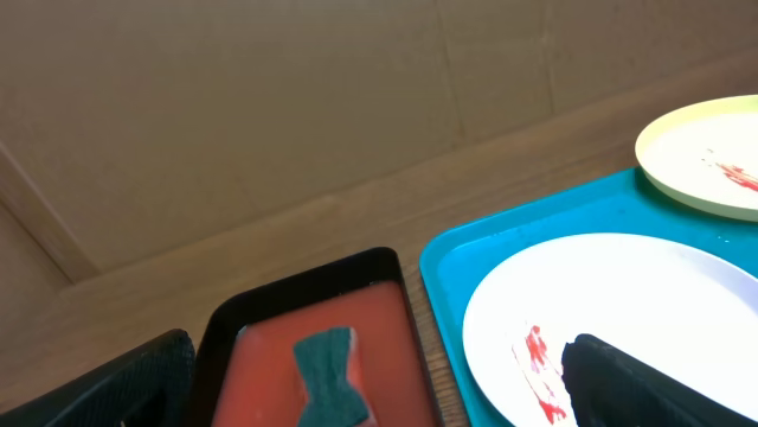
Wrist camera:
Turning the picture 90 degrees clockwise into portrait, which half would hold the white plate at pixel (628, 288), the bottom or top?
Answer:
bottom
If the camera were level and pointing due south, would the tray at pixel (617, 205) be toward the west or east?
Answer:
west
